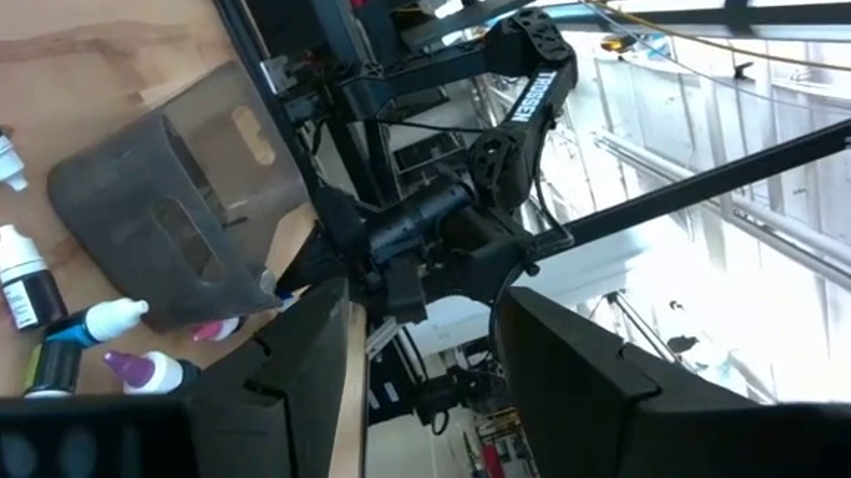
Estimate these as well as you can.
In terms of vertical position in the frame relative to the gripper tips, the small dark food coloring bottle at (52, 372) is further down.
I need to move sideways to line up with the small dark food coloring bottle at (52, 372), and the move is 12.9 centimeters left.
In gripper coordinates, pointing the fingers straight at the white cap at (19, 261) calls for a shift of 14.7 centimeters left and 2.2 centimeters down.
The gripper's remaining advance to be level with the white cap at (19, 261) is 6.5 centimeters.
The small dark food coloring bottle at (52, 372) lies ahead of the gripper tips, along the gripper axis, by 4.4 centimeters.
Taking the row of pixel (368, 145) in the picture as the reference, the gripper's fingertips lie below it.
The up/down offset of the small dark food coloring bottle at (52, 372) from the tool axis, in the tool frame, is 5.6 centimeters down.
